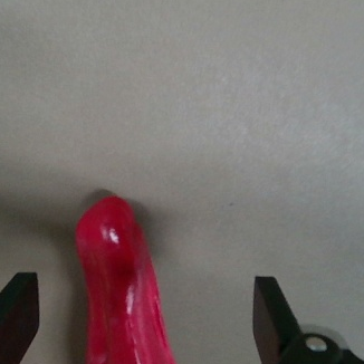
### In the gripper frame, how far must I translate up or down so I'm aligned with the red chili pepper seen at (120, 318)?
A correction of 0.9 centimeters down.

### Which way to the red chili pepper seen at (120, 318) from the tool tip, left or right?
I'd say left.

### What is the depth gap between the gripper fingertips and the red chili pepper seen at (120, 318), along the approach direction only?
0.9 centimeters forward.

